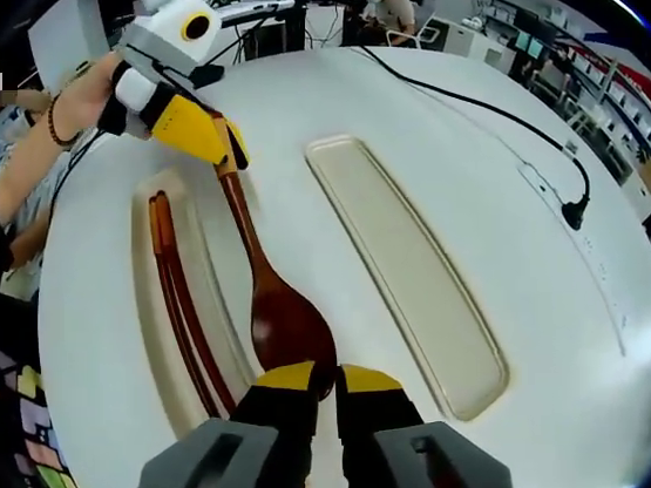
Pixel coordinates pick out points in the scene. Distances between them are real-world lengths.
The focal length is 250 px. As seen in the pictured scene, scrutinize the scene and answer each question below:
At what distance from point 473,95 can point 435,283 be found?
1.307ft

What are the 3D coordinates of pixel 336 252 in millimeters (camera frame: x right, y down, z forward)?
(7, 6, 159)

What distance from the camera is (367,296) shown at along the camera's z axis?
5.69 inches

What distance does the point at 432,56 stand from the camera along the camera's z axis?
450 mm

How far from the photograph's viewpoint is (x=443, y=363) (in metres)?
0.12

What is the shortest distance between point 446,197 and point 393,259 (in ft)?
0.27

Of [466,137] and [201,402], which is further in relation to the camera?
[466,137]

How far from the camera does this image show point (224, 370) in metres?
0.12

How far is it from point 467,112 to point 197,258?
15.09 inches

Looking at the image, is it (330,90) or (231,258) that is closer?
(231,258)

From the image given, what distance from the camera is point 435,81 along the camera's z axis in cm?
34.0

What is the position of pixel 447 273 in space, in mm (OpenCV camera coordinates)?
(82, 20, 152)

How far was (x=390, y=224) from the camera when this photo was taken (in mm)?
171

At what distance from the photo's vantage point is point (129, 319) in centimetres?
12.8

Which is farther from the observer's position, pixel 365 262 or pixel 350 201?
pixel 350 201

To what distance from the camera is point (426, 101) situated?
284 millimetres

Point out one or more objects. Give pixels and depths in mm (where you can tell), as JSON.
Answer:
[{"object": "long beige cutlery case", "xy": [194, 250], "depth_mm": 156}, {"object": "shallow beige lid-like tray", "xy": [408, 265], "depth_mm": 155}, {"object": "dark wooden spoon", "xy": [273, 289], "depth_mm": 133}, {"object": "plug", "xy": [572, 212]}]
